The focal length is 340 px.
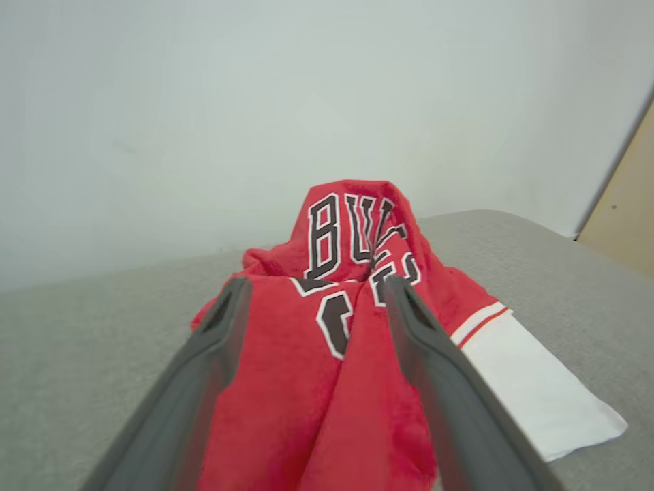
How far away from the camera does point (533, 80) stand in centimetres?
74.4

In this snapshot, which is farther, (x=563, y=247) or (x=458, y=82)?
(x=458, y=82)

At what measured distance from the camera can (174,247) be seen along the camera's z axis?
1.619 feet

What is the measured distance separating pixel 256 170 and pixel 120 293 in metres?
0.280

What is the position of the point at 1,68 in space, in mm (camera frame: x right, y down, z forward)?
(-331, -180, 305)

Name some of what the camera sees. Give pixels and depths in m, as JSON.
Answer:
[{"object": "garment", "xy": [343, 320], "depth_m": 0.198}]

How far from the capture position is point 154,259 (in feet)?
1.587

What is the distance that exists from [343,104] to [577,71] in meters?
0.676

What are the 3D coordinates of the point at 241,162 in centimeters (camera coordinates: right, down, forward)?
(-12.7, -12.1, 48.7)

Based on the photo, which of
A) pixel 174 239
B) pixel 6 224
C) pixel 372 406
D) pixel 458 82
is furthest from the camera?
pixel 458 82

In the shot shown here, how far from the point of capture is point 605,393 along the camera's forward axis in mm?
257

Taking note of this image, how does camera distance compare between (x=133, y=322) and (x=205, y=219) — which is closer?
(x=133, y=322)

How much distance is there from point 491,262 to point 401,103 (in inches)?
12.84

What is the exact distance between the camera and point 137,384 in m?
0.203

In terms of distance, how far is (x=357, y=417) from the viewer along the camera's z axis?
165 mm

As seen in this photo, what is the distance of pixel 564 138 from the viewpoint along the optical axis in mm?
926

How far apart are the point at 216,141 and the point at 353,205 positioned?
0.287 meters

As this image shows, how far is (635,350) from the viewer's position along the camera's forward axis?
309 millimetres
